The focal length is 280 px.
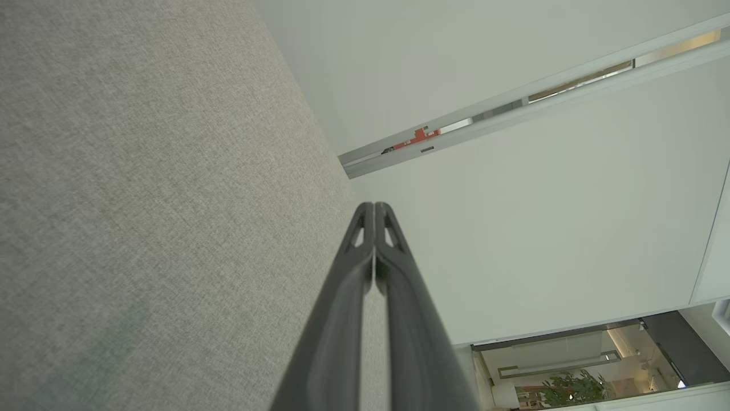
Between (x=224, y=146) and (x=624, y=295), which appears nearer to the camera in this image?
(x=224, y=146)

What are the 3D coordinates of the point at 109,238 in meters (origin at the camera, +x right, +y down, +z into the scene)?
(-0.123, 0.020, 0.130)

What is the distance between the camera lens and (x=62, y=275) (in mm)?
111

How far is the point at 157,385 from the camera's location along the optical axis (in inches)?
5.18

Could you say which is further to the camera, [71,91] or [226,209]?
[226,209]

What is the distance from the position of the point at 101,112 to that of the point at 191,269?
9.8 cm

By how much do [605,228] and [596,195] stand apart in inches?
5.34

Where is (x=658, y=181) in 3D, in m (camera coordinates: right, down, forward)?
(0.800, -0.041, 0.722)

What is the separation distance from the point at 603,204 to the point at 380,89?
2.334 feet

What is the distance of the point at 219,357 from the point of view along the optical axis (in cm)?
16.3

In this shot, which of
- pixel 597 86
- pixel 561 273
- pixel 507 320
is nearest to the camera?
pixel 597 86

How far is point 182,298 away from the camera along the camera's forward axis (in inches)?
6.04

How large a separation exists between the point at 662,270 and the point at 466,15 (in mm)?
1049

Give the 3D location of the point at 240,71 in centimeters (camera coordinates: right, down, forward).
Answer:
(-11.9, -12.1, 26.5)

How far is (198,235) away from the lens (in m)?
0.172

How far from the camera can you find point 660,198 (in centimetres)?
74.7

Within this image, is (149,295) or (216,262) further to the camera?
(216,262)

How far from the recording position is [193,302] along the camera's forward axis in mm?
158

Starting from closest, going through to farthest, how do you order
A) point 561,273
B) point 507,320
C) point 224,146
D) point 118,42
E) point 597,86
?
point 118,42 → point 224,146 → point 597,86 → point 561,273 → point 507,320

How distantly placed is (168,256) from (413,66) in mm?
634

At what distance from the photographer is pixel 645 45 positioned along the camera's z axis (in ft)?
1.857

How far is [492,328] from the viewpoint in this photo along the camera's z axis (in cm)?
110.7

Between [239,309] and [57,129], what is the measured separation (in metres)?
0.137
